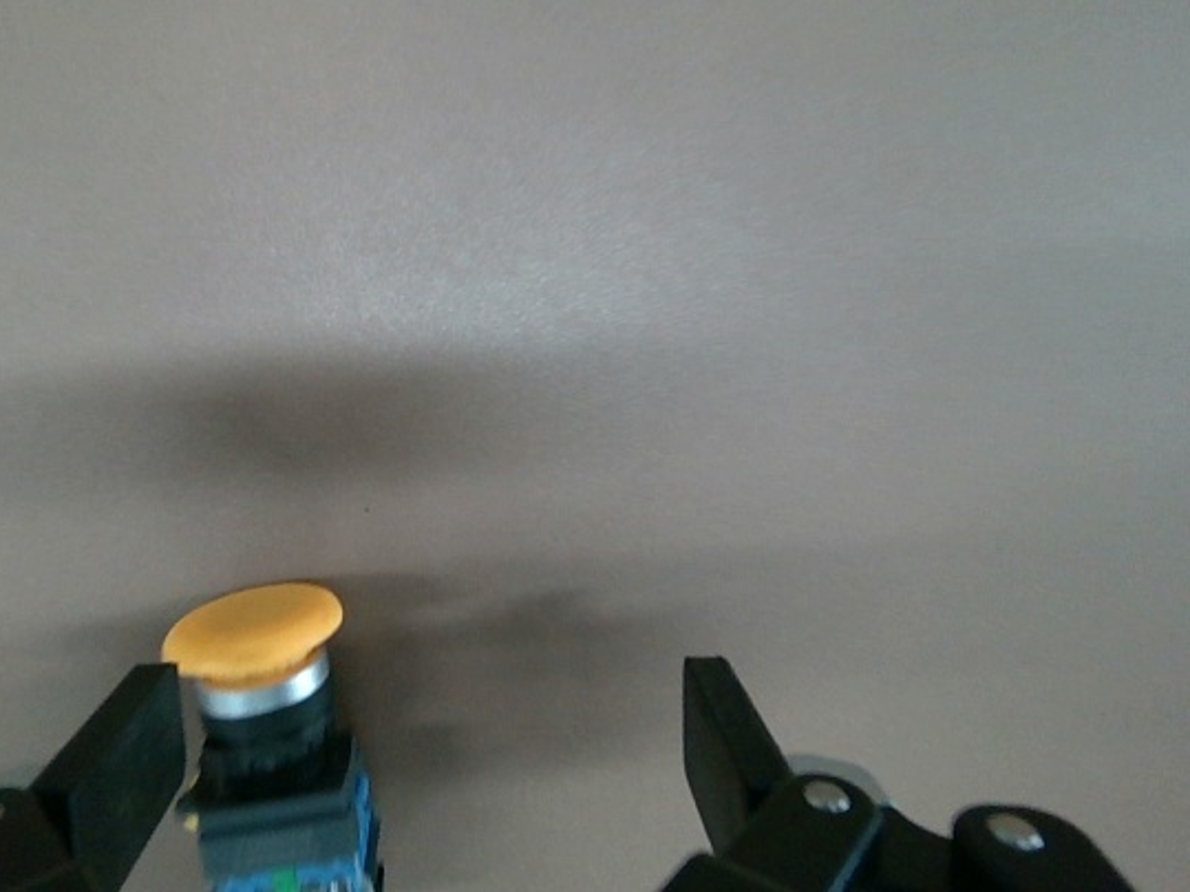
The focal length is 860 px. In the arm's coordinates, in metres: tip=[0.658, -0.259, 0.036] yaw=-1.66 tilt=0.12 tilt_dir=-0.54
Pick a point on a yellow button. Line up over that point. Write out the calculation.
Yellow button: at (266, 681)
Going straight down, the gripper lands at: (433, 602)
Offset right in the picture ≈ -0.036 m
Offset up in the picture ≈ -0.009 m
Picture right, in the arm's axes = (cos(yaw), sin(yaw)) = (cos(-1.66), sin(-1.66)) = (-0.089, -0.996)
Picture up, in the arm's axes = (-sin(yaw), cos(yaw)) = (0.996, -0.089)
Move = offset right · picture right + offset up · picture up = -0.036 · (-0.089, -0.996) + (-0.009) · (0.996, -0.089) = (-0.006, 0.037) m
Goal = tip + move = (0.658, -0.259) + (-0.006, 0.037) = (0.652, -0.222) m
Distance to move = √((-0.006)² + 0.037²) = 0.037 m
Lined up already (within 0.02 m)? 0.037 ≥ 0.02, so no
